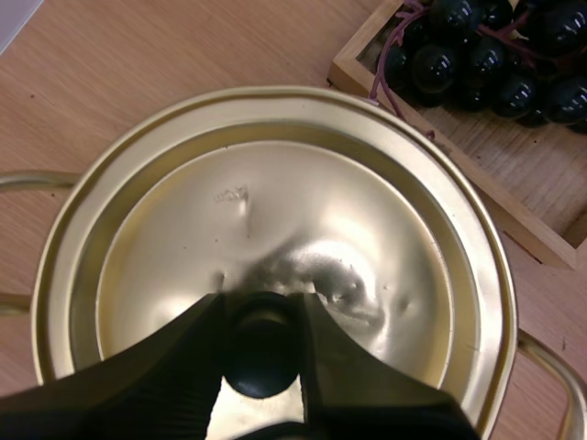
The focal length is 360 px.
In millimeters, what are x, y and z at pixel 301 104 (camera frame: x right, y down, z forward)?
(0, -40, 124)

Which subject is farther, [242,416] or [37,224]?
[37,224]

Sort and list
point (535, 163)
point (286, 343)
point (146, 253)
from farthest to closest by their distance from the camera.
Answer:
point (535, 163) > point (146, 253) > point (286, 343)

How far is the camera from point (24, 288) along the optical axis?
0.200 m

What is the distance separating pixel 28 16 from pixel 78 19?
0.026 m

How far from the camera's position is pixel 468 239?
0.125 m

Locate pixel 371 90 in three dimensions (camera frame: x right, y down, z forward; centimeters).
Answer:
(3.2, -5.7, 15.8)

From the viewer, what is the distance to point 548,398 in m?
0.203

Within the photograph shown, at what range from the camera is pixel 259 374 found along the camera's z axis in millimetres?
105

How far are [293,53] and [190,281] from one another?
0.138 meters

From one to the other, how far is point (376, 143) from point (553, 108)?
85 millimetres

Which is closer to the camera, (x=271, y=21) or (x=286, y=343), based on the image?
(x=286, y=343)

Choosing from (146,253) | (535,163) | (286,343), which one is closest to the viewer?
(286,343)

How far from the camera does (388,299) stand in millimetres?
126

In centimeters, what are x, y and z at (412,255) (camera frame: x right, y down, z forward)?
(4.0, 1.3, 12.7)

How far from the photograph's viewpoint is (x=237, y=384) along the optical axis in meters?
0.106

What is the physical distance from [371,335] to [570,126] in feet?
0.445

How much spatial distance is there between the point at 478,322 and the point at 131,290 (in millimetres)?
126

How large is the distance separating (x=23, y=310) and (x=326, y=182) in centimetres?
12.0

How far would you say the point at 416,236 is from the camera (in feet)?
0.417

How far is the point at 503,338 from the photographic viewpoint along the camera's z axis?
4.87 inches

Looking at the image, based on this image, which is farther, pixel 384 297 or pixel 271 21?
pixel 271 21

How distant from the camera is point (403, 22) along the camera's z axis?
0.502ft
